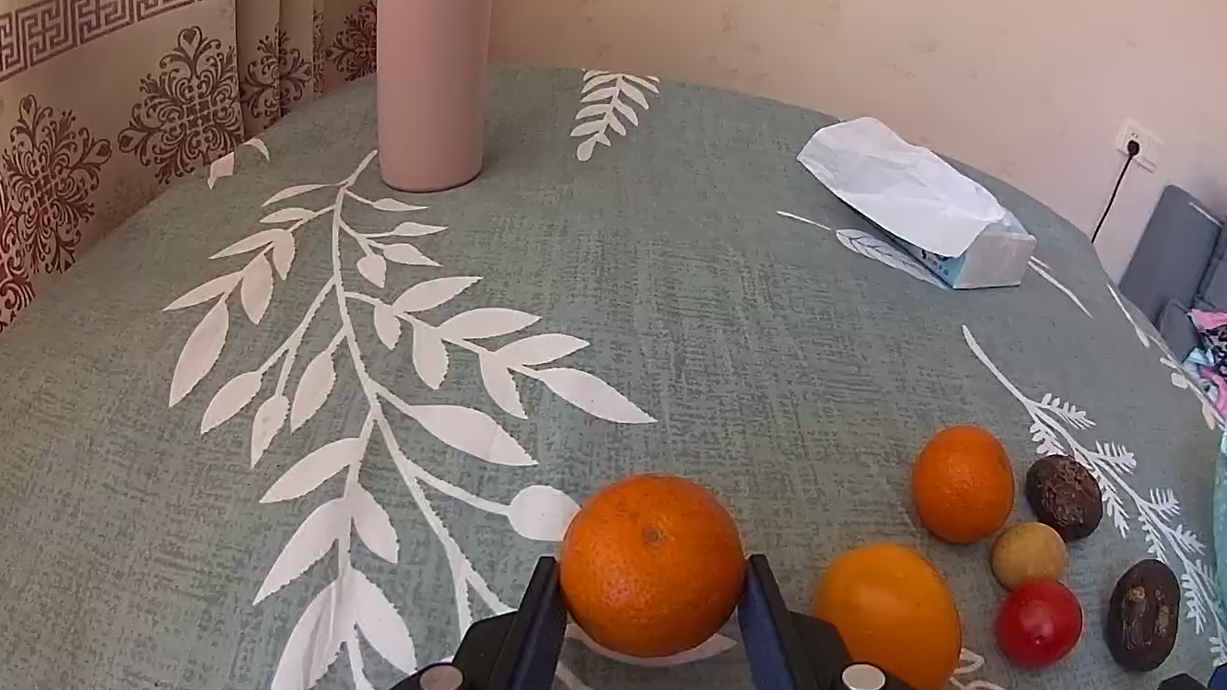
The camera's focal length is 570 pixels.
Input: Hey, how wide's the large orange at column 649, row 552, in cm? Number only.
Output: 3.6
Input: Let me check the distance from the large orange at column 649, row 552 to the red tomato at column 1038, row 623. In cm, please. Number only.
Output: 12.5
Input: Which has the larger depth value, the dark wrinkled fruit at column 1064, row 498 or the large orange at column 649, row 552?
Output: dark wrinkled fruit
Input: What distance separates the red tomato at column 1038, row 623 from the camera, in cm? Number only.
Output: 13.4
